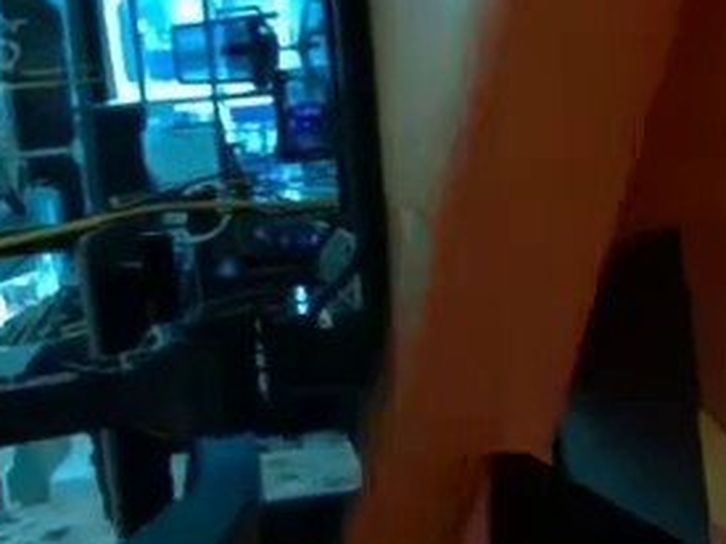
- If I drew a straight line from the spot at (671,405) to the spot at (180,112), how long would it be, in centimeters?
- About 405.8 centimeters apart.
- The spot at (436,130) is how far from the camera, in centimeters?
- Maybe 42.5 centimeters.
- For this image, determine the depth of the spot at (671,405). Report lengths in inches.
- Around 8.4 inches.
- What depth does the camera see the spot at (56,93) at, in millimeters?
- The depth is 4314 millimeters.
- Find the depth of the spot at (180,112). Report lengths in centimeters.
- Around 408.2 centimeters.
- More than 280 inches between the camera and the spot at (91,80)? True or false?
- False.
